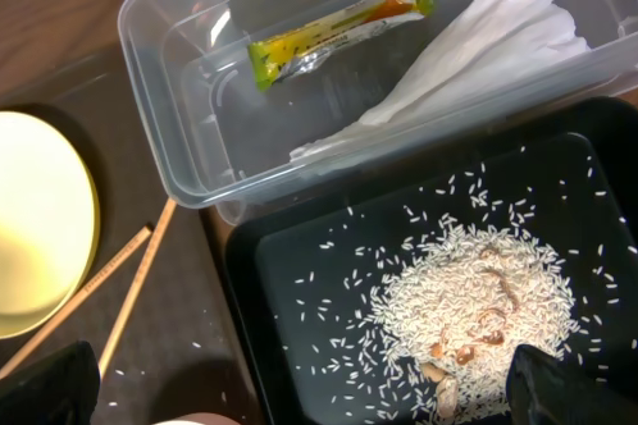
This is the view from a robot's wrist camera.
- Do we move right or left to line up with the tray near 596,136?
[A] right [B] left
- [A] right
- Would you say the wooden chopstick near 137,241 is less than 6.5 inches from the gripper's fingertips?
[A] Yes [B] No
- [B] No
- Would the jaws have to travel up or down in the wrist-cam image to be aimed directly at the tray near 596,136?
[A] up [B] down
- [A] up
- What forward advance puts the fingertips level with the tray near 596,136?
[A] 8 inches [B] 11 inches [C] 16 inches [D] 23 inches
- [A] 8 inches
